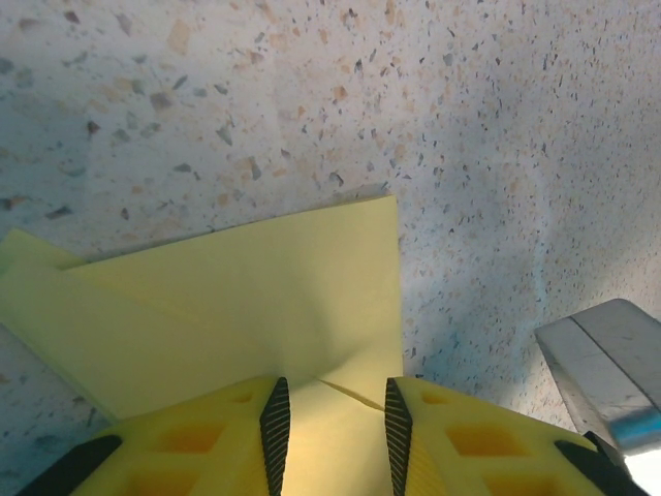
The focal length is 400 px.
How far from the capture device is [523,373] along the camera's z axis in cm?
18.6

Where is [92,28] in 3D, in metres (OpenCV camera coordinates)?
(-0.036, -0.033, 0.060)

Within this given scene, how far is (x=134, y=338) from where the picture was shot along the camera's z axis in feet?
0.233

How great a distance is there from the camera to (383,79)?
3.94 inches

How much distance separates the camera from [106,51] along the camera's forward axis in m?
0.062

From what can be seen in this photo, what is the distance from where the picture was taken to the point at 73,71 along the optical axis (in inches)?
2.35

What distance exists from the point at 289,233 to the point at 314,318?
2.3 centimetres

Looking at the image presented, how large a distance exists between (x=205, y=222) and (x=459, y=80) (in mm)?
88

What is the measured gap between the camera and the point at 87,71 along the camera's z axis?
2.39 inches

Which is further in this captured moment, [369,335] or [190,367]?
[369,335]

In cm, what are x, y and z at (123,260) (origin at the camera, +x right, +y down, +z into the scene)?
(-3.5, 0.2, 6.8)

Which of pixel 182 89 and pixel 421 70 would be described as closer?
pixel 182 89

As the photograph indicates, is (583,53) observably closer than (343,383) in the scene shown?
No

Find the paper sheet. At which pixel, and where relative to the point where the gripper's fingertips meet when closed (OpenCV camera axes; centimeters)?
(258,301), offset (-1.7, -2.3, -0.7)

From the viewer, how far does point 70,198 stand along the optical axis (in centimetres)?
6.2

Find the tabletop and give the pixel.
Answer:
(310, 93)

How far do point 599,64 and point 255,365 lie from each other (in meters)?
0.204

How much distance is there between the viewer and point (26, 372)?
0.062 meters

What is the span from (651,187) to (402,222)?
263mm
